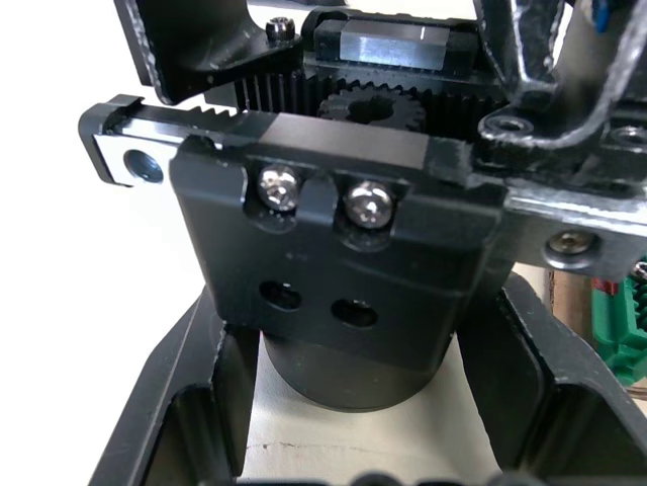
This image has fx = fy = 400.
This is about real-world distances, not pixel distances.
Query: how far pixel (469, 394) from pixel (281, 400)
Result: 1.7 inches
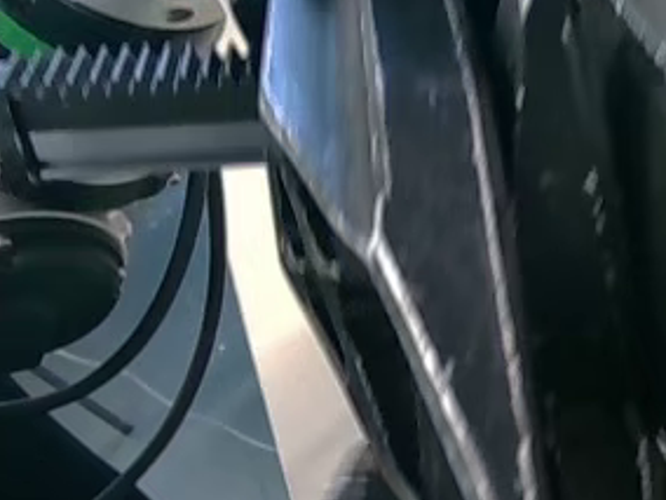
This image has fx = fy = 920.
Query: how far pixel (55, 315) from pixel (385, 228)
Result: 8.6 inches
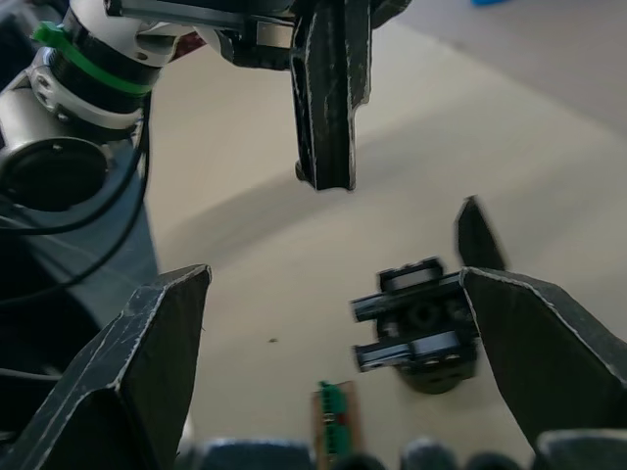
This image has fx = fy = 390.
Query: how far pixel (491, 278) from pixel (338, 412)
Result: 6.6 inches
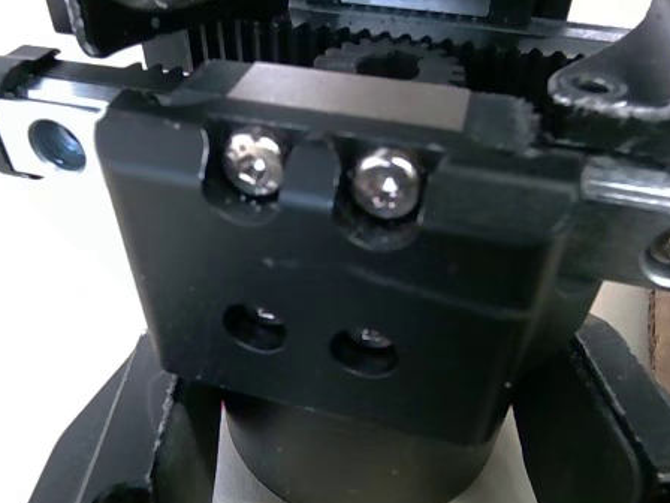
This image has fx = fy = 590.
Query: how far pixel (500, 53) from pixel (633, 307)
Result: 3.1 inches
